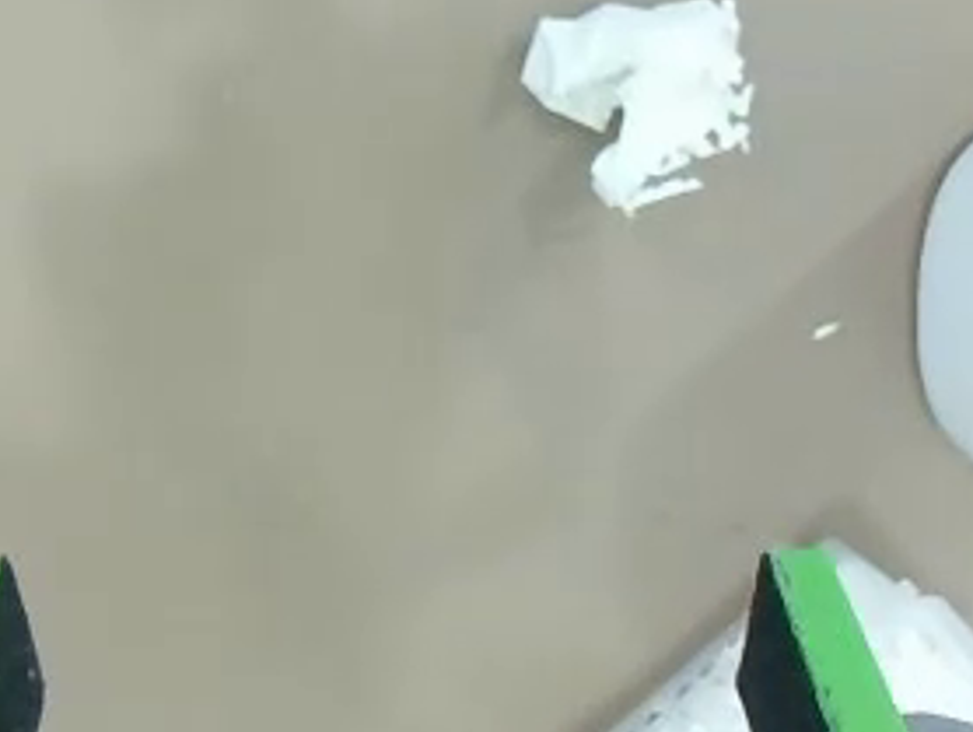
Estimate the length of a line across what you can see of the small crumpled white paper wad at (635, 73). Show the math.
Physical size ≈ 6.1 cm
Endpoints: (618, 4), (667, 197)
Apparent size = √((667 − 618)² + (197 − 4)²) = 199 px
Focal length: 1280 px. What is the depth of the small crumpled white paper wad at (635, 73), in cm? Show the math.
Depth = focal length × physical size ÷ apparent size = 1280 × 6.1 ÷ 199 = 39.2 cm
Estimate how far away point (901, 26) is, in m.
0.386
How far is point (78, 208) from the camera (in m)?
0.361
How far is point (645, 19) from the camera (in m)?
0.363
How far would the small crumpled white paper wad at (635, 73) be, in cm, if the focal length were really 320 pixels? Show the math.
Depth = focal length × physical size ÷ apparent size = 320 × 6.1 ÷ 199 = 9.8 cm
